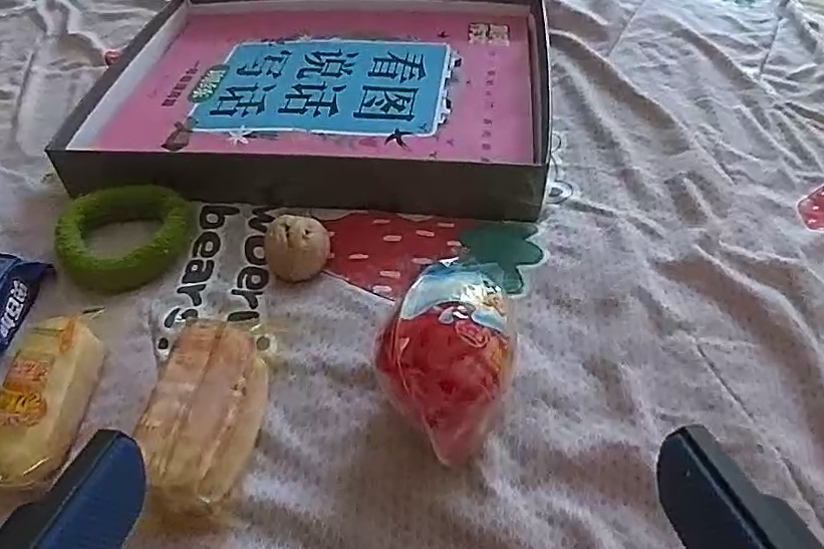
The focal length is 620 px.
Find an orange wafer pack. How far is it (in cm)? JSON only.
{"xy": [204, 416], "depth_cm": 21.4}
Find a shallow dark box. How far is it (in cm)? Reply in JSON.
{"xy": [299, 183], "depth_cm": 32.6}
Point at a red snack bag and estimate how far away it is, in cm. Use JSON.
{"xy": [448, 358], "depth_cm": 19.8}
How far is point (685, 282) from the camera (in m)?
0.276
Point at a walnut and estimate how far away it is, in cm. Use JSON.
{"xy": [297, 245], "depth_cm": 28.8}
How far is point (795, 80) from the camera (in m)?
0.404
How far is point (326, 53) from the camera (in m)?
0.437
